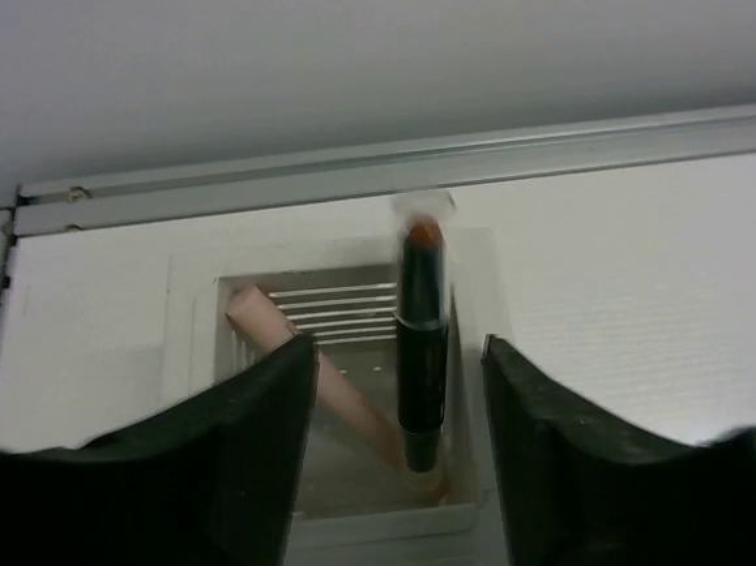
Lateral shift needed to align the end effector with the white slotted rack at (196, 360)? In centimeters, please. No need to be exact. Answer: left 6 cm
